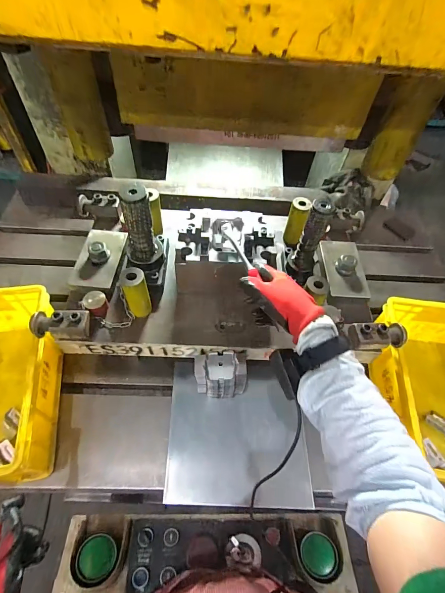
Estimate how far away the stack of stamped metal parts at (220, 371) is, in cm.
58.7
